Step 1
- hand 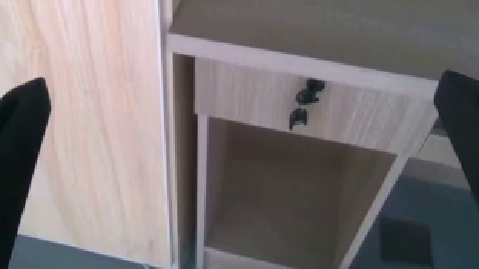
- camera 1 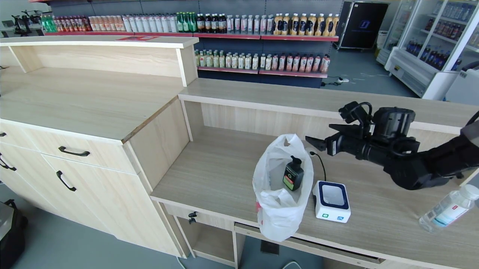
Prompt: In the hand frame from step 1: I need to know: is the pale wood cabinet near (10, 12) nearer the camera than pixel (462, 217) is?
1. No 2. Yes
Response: 2

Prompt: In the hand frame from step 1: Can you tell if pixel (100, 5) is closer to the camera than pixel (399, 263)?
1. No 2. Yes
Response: 2

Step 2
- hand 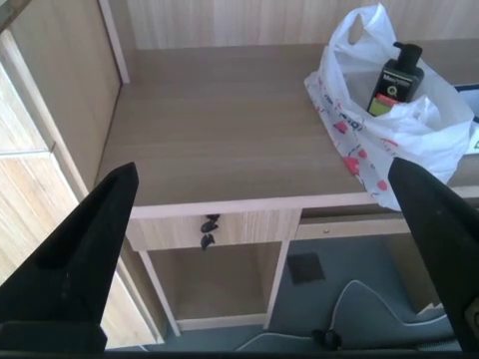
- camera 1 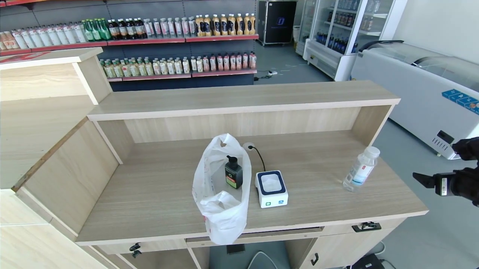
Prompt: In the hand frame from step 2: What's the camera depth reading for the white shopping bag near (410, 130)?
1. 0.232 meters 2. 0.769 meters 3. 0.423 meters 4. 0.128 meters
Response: 3

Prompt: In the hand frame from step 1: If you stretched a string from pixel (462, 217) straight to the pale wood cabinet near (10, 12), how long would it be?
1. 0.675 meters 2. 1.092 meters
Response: 2

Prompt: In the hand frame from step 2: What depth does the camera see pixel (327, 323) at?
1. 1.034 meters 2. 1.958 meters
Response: 1

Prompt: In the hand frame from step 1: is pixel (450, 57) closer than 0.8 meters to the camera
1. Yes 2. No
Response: 1

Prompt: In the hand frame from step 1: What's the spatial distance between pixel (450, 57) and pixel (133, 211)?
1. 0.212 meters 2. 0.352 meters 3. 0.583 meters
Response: 3

